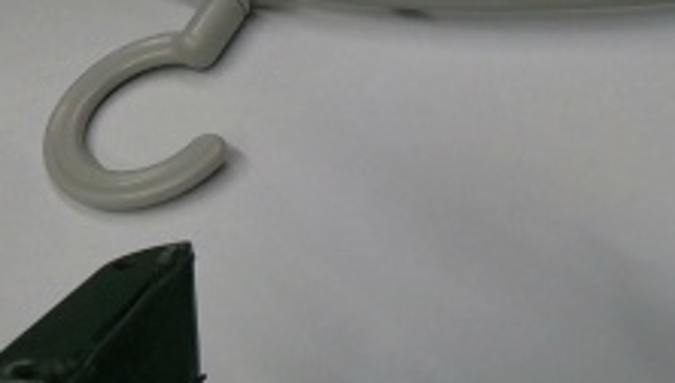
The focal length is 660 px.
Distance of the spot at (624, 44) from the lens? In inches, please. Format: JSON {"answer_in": 7.7}
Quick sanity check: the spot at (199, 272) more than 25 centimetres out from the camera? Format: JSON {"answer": false}
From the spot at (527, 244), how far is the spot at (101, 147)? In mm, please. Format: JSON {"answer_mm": 127}
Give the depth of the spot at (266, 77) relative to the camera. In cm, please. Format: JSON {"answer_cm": 21.0}
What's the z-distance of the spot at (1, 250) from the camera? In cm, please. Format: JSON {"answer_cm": 18.6}
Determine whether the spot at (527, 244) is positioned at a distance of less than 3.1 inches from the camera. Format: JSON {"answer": false}
